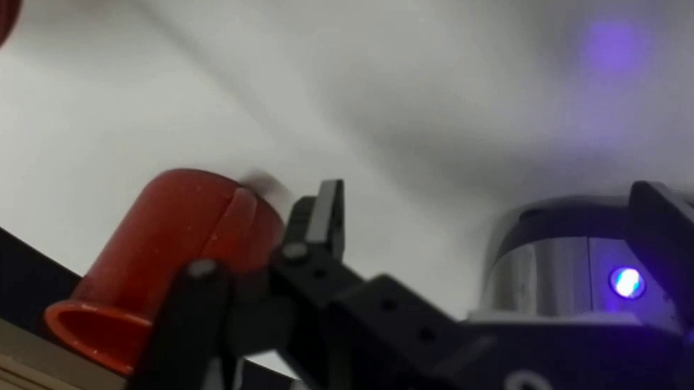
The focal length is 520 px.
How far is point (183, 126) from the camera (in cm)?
24.3
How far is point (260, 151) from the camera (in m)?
0.244
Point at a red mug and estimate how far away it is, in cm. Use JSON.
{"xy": [174, 238], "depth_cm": 23.6}
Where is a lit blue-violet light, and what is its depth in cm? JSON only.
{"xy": [627, 283], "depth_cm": 17.7}
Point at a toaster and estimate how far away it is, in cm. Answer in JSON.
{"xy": [544, 274], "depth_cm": 18.9}
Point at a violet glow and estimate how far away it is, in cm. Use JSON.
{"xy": [614, 48], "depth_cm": 16.4}
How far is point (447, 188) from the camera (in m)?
0.234
